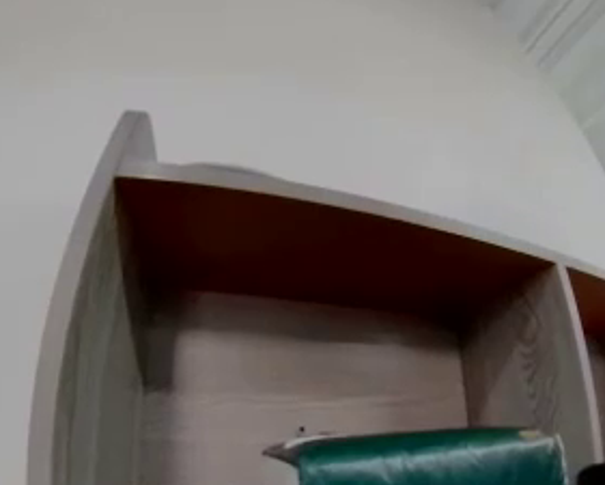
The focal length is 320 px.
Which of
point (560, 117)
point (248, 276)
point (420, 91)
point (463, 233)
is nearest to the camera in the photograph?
point (463, 233)

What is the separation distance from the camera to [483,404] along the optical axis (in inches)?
9.70

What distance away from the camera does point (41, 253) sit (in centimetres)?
25.6

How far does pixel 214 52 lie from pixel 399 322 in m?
0.456

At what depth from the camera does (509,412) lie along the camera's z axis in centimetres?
21.4

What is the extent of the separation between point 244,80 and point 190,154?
0.528 feet

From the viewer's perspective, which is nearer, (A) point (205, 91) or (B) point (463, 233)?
(B) point (463, 233)

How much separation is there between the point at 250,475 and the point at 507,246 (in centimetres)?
25.1

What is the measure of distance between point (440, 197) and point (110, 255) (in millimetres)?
379

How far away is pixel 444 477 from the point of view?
0.335 ft

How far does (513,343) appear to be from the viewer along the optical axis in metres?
0.233

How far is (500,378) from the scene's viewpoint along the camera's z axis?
0.773 ft

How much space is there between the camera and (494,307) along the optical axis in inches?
10.52

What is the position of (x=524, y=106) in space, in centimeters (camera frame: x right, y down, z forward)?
(53.2, -37.0, 72.0)

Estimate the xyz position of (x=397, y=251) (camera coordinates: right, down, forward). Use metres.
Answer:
(0.063, 0.004, 0.215)

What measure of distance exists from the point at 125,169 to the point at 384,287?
202mm

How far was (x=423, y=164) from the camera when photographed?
44.0 cm

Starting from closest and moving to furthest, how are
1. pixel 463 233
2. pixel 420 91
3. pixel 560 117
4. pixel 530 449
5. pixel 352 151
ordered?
pixel 530 449
pixel 463 233
pixel 352 151
pixel 420 91
pixel 560 117

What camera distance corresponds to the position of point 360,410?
0.245m

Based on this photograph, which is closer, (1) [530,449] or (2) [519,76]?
(1) [530,449]

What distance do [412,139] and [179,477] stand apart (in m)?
0.491

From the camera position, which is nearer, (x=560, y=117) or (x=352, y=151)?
(x=352, y=151)

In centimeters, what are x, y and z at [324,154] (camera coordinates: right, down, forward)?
(2.4, -10.5, 39.6)
